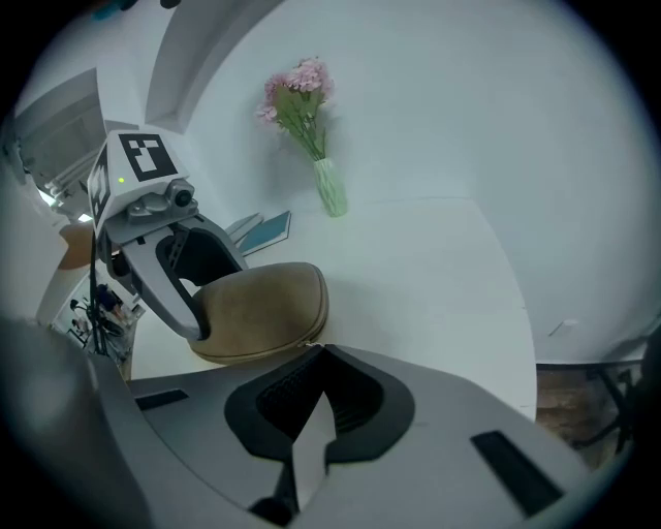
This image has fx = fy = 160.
Say the depth of pixel <378, 192>.
Options: 0.166 m | 0.330 m
0.330 m

which is deeper pixel <260, 216> or pixel <430, 248>
Options: pixel <260, 216> | pixel <430, 248>
pixel <260, 216>

Give me the range from the camera to pixel <261, 181>.
Options: 0.938 m | 0.468 m
0.468 m

Does pixel <335, 275> fall at a range of less than 0.083 m from the camera?
Options: No | Yes
No

Distance of pixel <428, 316> from the lens?
Options: 0.437 m | 0.115 m | 0.179 m | 0.280 m
0.115 m

